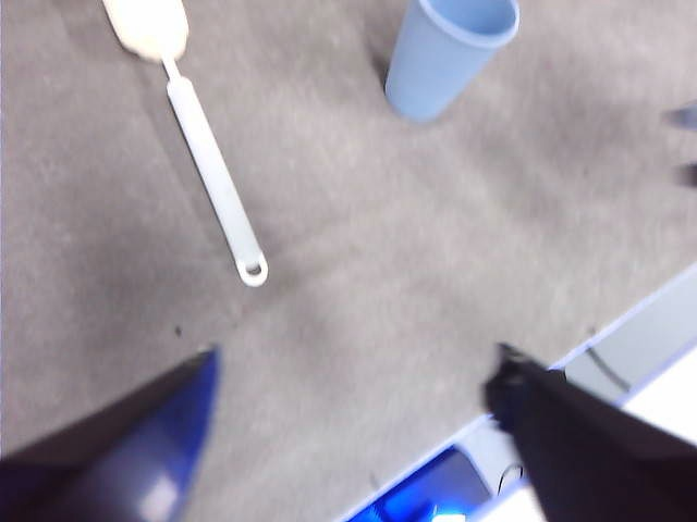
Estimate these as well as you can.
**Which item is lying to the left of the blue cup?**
A white utensil with a long handle is lying to the left of the blue cup.

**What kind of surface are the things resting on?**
A mottled grey-brown surface

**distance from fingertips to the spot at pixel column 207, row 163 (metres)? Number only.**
0.265

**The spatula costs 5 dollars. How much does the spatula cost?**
The spatula costs 5 dollars.

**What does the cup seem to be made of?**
Smooth plastic

